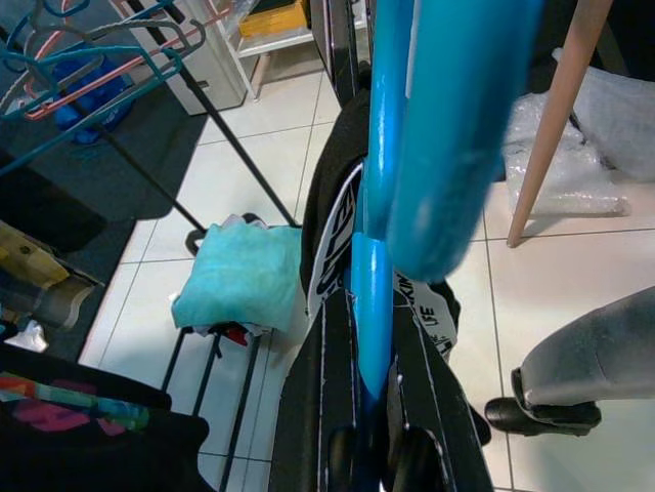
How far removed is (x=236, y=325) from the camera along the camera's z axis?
0.928 metres

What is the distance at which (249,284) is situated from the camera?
955 mm

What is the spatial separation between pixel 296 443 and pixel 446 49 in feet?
0.214

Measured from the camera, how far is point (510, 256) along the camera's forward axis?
1008 mm

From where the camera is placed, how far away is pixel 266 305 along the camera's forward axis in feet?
3.081

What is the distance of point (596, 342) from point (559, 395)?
112 millimetres

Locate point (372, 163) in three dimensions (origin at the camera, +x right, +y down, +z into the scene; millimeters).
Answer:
(8, -16, 84)

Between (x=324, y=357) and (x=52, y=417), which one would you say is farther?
(x=52, y=417)

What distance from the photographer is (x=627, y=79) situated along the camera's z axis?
34.20 inches

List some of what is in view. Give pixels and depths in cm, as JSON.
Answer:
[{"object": "turquoise cloth", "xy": [242, 282], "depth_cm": 95.6}]

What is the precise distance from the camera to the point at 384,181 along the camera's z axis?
0.082 metres

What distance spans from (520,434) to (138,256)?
3.895 feet

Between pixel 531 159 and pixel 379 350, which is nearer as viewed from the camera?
pixel 379 350

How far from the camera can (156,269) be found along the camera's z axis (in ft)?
4.293

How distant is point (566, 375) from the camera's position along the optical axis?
0.458m

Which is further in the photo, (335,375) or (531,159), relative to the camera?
(531,159)

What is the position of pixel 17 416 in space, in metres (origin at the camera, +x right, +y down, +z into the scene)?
(-0.322, 0.179, 0.428)

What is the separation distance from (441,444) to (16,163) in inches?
24.81
